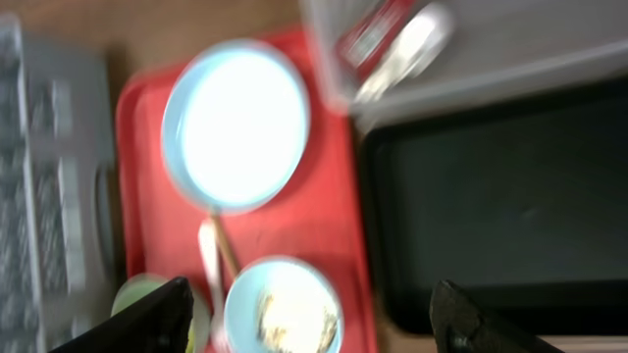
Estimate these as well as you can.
1. can u tell if the black tray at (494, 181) is left or right of gripper
Easy: right.
2. How far forward until the jaws are level with the black tray, in m?
0.187 metres more.
